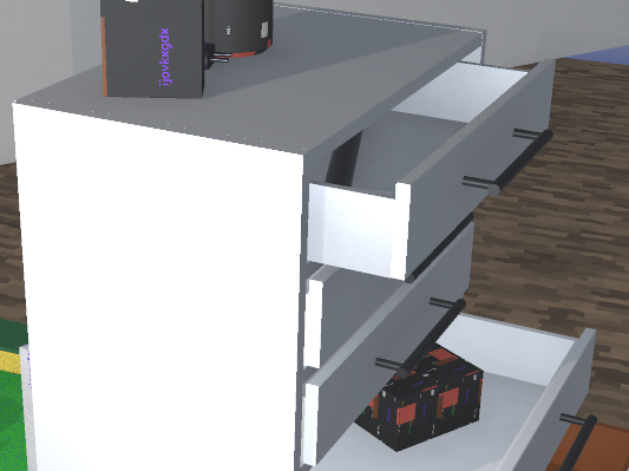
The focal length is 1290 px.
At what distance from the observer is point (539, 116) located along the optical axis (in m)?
1.322

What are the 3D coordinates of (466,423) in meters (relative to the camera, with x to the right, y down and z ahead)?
(0.162, 0.200, 1.373)

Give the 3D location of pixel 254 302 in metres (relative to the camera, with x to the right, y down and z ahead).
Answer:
(-0.050, 0.055, 1.059)

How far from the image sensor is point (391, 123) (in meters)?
1.381

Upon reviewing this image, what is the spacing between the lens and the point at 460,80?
54.23 inches

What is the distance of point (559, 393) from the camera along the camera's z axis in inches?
50.94

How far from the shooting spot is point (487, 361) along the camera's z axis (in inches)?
58.30

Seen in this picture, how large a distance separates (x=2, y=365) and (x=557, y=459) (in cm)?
72.0

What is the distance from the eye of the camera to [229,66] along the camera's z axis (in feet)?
3.999

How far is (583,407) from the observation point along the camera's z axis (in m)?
2.909

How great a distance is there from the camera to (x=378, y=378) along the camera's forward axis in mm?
1231

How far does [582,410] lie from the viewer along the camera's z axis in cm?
289.9

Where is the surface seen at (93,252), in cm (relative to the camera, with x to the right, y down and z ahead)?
(-19.2, 1.4, 111.2)
